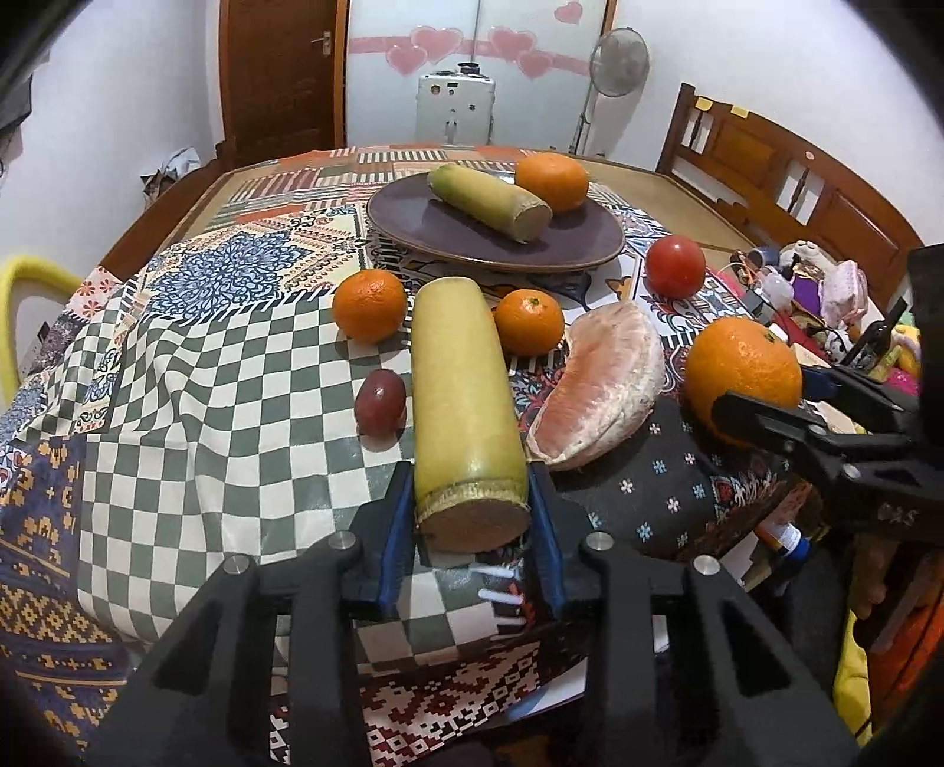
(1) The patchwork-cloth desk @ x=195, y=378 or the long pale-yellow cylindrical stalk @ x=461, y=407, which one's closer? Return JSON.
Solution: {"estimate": "long pale-yellow cylindrical stalk"}
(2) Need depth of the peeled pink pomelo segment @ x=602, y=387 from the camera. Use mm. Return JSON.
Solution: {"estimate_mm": 132}
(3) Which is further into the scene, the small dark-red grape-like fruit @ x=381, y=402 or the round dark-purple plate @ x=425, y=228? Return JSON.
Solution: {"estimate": "round dark-purple plate"}
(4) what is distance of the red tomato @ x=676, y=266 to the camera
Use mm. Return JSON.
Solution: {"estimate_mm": 214}
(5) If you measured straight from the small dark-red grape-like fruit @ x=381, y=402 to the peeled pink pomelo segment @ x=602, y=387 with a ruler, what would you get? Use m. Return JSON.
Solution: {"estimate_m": 0.084}
